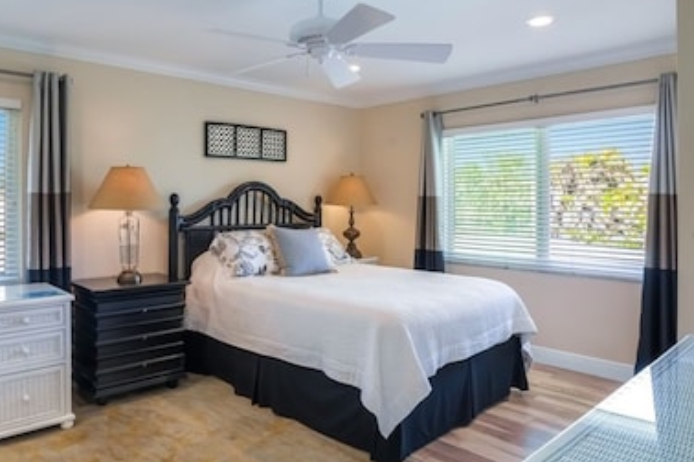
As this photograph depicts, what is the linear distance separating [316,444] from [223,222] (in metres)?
2.26

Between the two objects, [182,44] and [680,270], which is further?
[182,44]

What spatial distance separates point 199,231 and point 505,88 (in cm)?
302

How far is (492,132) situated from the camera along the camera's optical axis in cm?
491

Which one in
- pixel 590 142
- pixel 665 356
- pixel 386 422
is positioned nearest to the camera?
pixel 665 356

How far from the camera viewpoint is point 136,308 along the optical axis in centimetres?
343

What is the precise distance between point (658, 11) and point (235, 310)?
331 cm

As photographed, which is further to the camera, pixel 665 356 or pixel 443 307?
pixel 443 307

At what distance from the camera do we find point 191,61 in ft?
13.3

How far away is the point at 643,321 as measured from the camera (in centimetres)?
399

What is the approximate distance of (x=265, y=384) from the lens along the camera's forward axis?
11.3 feet

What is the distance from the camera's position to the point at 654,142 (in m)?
3.98

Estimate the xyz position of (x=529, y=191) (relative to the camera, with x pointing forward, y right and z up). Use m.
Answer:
(4.75, 1.57, 0.36)

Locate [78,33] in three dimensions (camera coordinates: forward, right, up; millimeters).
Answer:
(3282, -1871, 1371)

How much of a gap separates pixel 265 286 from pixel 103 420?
133 centimetres

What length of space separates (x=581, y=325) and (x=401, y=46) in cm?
297

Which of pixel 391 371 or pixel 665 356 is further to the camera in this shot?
pixel 391 371

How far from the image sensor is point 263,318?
341 centimetres

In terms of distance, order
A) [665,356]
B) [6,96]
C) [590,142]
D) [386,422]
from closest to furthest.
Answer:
1. [665,356]
2. [386,422]
3. [6,96]
4. [590,142]

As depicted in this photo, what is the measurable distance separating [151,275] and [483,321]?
250 cm

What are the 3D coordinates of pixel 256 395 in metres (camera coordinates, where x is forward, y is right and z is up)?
(3.48, -0.63, -1.11)

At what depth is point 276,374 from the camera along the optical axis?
3.37 metres

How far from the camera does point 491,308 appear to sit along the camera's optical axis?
3.48 metres
